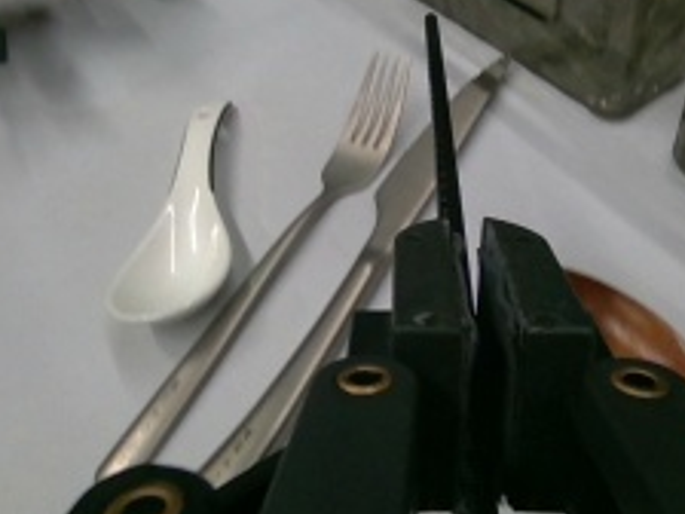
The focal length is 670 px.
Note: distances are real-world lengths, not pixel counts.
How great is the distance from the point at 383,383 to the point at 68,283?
0.733ft

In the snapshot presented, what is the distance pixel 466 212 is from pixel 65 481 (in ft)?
0.522

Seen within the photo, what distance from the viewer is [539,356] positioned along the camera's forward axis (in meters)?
0.072

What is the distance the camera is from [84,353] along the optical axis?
24.2 cm

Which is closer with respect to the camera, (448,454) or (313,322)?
(448,454)

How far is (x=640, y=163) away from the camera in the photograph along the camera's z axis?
24.1 centimetres

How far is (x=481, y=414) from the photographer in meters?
0.087

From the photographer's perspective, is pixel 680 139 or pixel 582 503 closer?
pixel 582 503

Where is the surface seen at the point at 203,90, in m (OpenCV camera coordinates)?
(-0.067, -0.082, 0.327)

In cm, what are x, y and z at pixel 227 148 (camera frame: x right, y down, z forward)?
(-5.0, -4.8, 29.5)

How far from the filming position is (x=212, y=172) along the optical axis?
10.68 inches

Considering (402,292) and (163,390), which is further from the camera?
(163,390)

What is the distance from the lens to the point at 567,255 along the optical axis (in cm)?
22.3

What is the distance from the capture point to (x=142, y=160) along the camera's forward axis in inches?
11.92

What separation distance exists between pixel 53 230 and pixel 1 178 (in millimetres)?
53

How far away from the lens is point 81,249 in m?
0.275

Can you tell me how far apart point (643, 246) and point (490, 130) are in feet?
0.266
